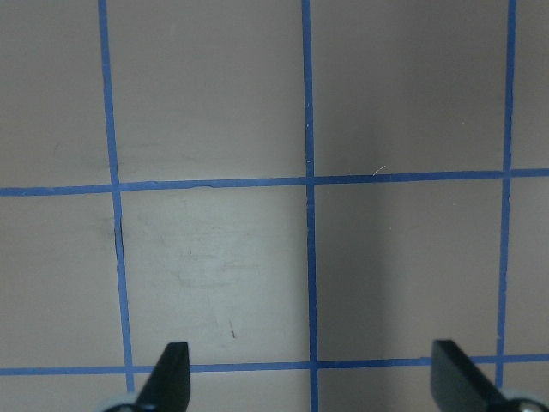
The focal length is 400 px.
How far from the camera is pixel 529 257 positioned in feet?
1.627

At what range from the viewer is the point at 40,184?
1.611 feet

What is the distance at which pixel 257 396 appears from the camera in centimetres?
51.9

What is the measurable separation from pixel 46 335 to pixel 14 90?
0.310m

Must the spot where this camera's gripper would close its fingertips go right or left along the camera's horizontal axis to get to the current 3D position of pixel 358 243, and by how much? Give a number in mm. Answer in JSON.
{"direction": "right", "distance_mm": 88}

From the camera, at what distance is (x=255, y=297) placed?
19.88 inches

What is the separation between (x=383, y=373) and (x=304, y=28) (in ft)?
1.451

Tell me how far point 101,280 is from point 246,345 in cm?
20.3

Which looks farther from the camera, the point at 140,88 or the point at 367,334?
the point at 367,334

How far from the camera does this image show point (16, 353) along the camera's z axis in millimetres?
515

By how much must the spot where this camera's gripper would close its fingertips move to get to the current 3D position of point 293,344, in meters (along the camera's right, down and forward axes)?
(0.008, 0.121, 0.351)

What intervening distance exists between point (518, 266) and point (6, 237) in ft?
2.118

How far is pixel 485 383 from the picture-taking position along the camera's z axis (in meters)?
0.114

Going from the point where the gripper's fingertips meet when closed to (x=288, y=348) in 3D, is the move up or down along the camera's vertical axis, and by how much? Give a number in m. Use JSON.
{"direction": "down", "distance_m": 0.127}

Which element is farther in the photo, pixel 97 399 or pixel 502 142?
pixel 97 399

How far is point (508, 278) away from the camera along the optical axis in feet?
1.637

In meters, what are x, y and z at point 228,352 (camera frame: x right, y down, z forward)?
(-0.064, 0.190, 0.513)

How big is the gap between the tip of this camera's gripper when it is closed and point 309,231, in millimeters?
337

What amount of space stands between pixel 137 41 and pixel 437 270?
461mm

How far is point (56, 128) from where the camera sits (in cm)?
48.4

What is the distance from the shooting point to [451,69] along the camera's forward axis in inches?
18.61

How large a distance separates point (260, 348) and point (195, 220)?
186 millimetres

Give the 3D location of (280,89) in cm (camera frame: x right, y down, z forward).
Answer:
(0.3, -13.9, 47.7)

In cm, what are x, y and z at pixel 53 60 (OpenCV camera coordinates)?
(-27.0, -17.4, 47.5)
